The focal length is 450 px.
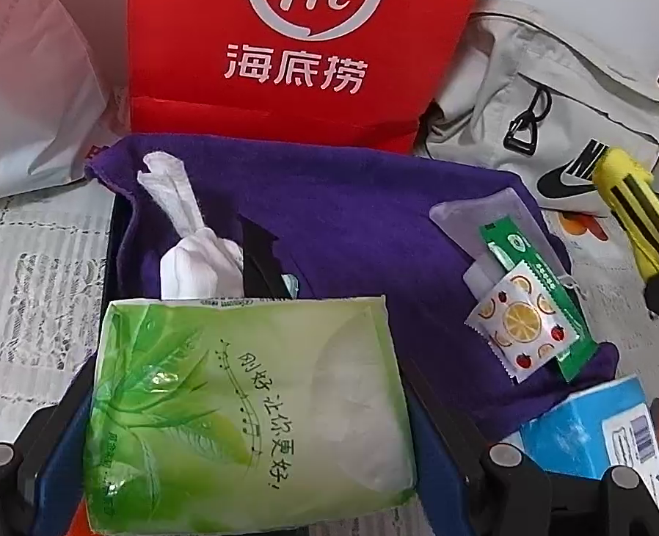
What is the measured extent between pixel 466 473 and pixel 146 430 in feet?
0.21

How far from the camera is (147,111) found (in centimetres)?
28.7

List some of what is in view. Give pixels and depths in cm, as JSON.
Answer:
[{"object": "green tissue pack", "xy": [251, 407], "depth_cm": 9.2}, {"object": "purple cloth", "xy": [332, 216], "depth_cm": 32.9}]

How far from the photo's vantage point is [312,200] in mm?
329

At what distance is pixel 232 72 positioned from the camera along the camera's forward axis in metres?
0.27

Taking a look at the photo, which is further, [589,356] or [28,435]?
[589,356]

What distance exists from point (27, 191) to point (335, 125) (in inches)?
8.86

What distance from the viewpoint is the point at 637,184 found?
6.57 inches

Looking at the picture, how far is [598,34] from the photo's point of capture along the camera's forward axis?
17.36 inches

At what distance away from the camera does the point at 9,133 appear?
0.20 metres

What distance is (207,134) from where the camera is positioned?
1.008ft

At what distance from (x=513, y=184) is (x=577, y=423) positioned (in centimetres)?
22.0

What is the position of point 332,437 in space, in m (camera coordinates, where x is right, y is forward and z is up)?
(0.001, 0.093, -0.036)

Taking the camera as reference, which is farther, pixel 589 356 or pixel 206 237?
pixel 589 356

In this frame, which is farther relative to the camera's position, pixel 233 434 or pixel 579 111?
pixel 579 111

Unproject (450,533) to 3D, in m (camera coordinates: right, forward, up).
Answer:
(0.025, 0.074, -0.051)

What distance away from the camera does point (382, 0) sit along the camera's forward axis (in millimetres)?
248

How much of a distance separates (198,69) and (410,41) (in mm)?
145
